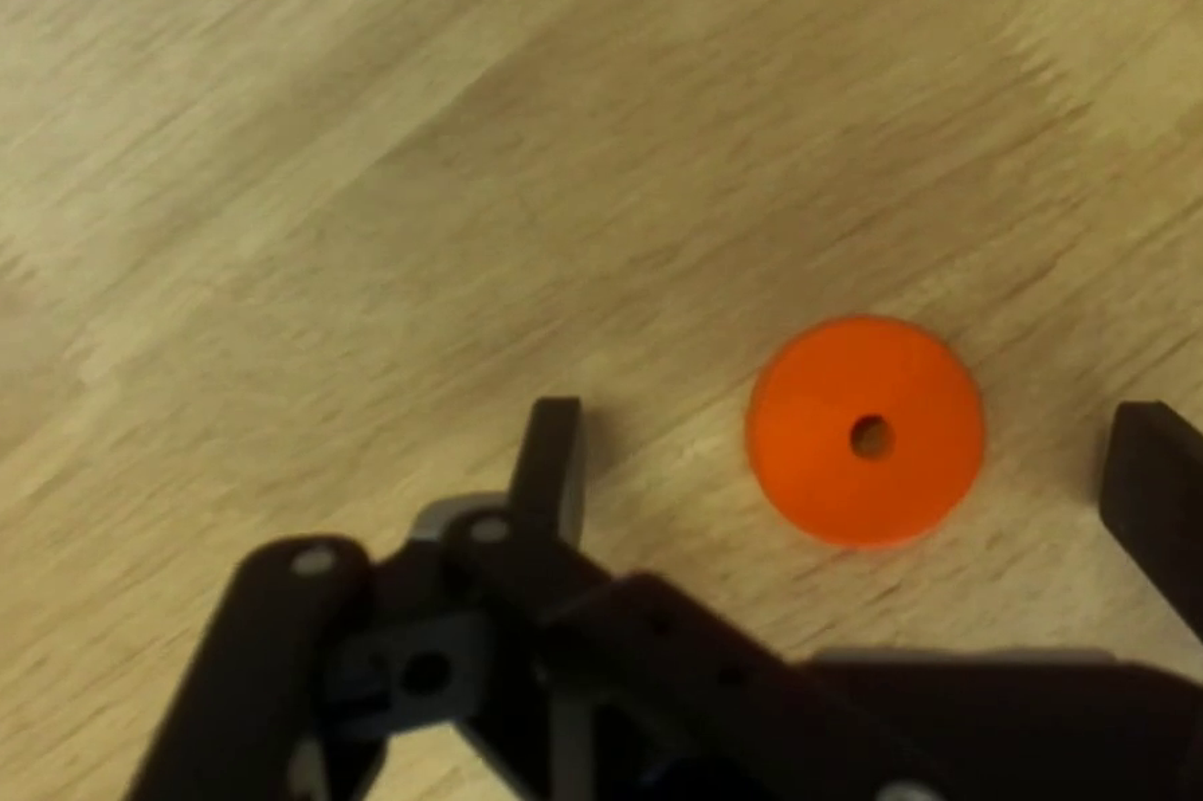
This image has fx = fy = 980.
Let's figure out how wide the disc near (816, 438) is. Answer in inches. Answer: roughly 1.5 in
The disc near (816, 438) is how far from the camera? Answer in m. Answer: roughly 0.154 m
